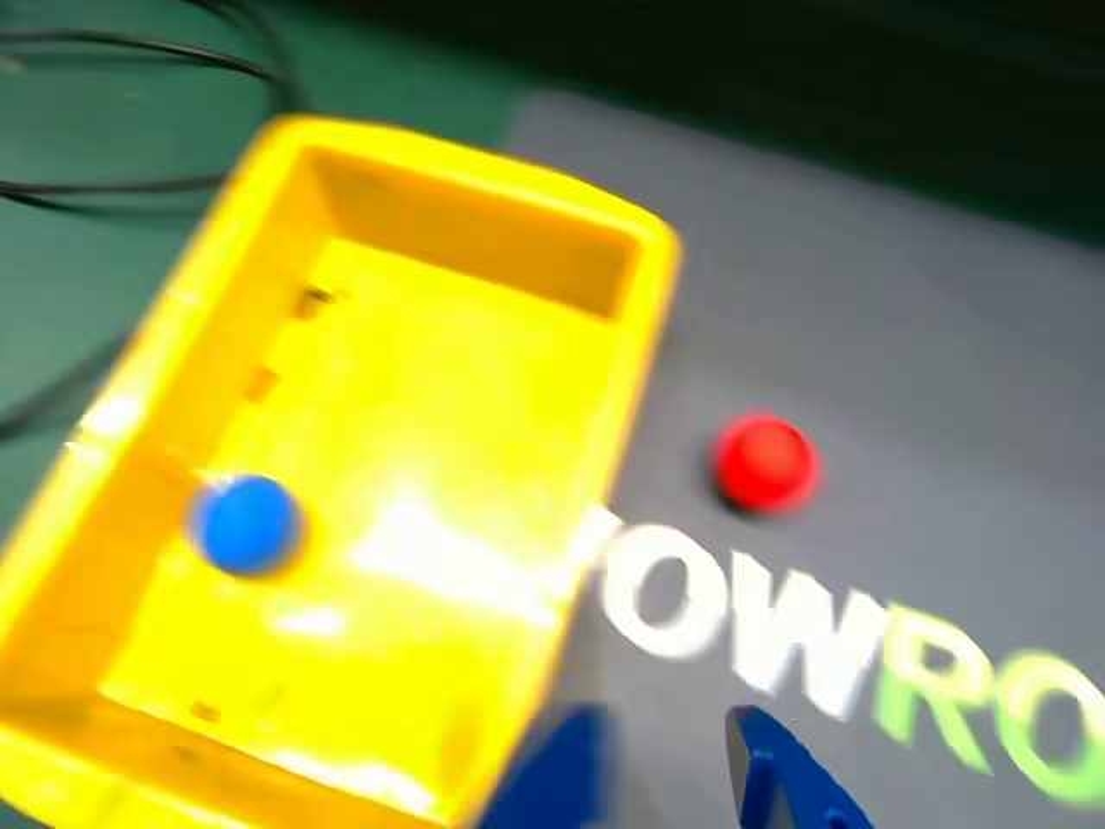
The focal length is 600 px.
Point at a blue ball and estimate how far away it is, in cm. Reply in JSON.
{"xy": [246, 524], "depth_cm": 19.8}
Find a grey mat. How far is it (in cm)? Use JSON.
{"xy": [898, 294], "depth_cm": 25.6}
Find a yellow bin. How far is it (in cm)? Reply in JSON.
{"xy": [643, 304], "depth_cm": 20.3}
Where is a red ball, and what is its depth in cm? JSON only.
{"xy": [765, 463], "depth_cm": 20.7}
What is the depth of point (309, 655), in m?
0.204
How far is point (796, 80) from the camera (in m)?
0.285
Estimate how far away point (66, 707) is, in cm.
18.4
